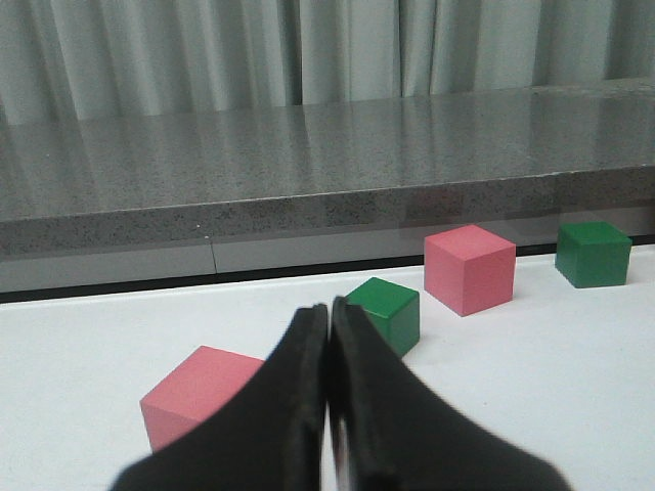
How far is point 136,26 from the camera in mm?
1007

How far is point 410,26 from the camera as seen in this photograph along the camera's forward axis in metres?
1.049

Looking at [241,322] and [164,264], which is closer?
[241,322]

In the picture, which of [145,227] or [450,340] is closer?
[450,340]

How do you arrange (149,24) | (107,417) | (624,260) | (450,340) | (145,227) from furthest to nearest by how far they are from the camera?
(149,24), (145,227), (624,260), (450,340), (107,417)

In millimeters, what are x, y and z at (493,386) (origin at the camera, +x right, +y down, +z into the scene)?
(125, 124, 382)

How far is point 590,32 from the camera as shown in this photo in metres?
1.085

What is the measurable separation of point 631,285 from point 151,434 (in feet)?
1.478

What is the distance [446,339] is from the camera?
0.440 metres

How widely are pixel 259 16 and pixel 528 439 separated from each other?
95.4 centimetres

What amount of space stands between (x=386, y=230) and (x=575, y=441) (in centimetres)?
27.6

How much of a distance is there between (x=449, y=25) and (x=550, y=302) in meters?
0.744

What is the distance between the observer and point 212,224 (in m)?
0.536

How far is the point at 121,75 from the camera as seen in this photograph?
3.535ft

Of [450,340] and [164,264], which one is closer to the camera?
[450,340]

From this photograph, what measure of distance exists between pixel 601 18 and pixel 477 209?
783 millimetres

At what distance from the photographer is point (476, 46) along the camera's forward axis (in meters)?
1.108

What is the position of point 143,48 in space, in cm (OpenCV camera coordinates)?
(-37.4, -35.4, 102.6)

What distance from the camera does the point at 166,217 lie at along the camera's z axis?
0.530m

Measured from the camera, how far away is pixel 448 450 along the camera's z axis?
0.062m

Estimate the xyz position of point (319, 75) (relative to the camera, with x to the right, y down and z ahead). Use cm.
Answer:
(-1.8, -31.8, 108.2)

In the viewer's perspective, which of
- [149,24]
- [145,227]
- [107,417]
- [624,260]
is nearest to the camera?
[107,417]

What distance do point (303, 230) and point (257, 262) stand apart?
0.215 ft
